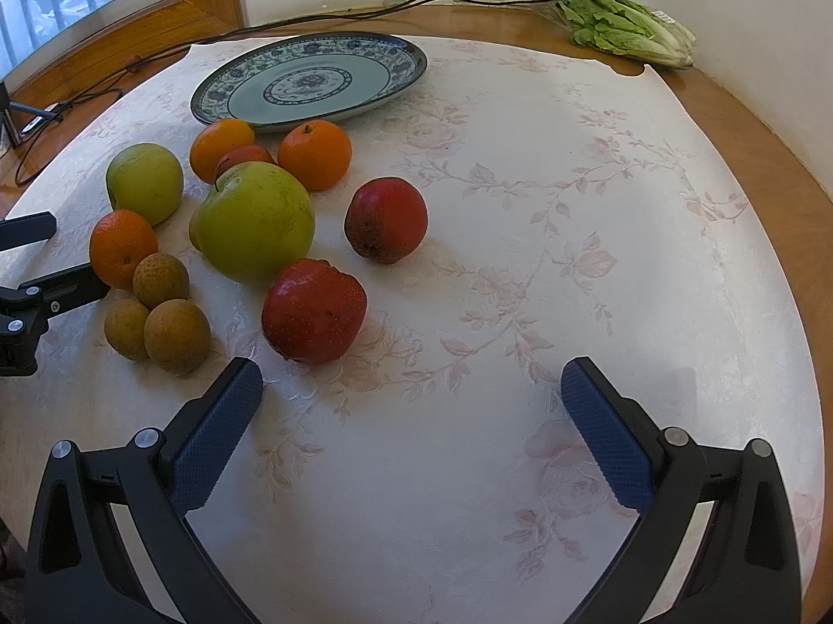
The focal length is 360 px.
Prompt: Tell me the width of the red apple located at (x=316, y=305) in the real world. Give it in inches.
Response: 1.2in

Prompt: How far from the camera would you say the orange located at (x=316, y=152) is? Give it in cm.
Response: 15.6cm

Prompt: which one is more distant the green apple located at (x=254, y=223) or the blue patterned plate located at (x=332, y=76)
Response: the blue patterned plate

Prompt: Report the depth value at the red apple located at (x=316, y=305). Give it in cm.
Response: 10.2cm

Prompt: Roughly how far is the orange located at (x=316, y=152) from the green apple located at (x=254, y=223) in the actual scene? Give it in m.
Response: 0.060m

